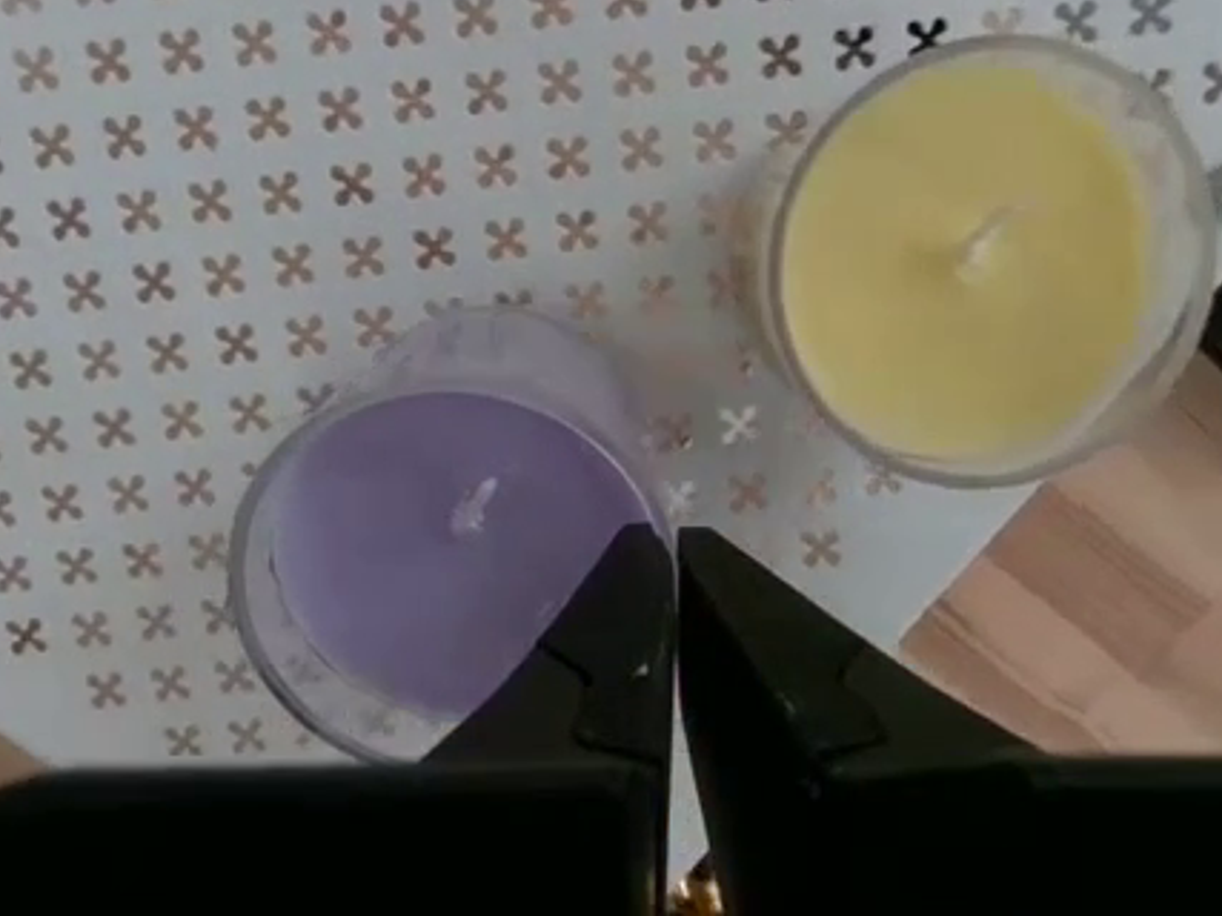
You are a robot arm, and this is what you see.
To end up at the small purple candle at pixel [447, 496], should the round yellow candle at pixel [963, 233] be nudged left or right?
left
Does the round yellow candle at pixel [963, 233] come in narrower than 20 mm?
no
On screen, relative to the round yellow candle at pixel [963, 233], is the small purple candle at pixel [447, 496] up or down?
down
